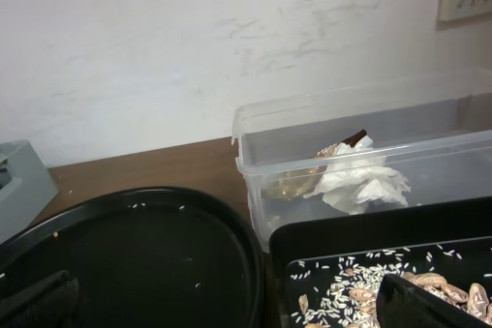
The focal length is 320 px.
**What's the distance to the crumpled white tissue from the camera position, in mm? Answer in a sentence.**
Measured from the camera, the crumpled white tissue is 285 millimeters away.

